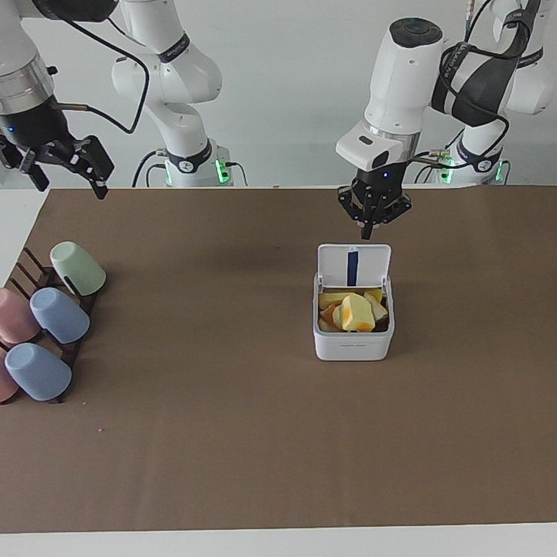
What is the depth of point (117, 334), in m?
0.981
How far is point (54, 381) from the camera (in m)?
0.857
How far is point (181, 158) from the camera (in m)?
1.270
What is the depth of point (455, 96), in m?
0.666
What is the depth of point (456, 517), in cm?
79.2
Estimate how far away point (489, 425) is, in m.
0.886
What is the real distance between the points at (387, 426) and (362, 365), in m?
0.129
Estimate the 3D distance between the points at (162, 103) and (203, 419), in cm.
74.8
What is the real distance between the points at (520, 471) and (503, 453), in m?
0.039
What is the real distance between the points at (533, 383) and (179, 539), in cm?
69.6
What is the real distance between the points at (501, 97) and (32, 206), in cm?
112.9
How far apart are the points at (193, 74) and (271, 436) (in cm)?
81.1
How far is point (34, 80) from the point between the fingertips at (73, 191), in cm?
19.9
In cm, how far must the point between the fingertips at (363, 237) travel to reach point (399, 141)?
22.2
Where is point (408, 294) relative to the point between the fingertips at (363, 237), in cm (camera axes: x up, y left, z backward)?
-11.0, -10.8, -19.8
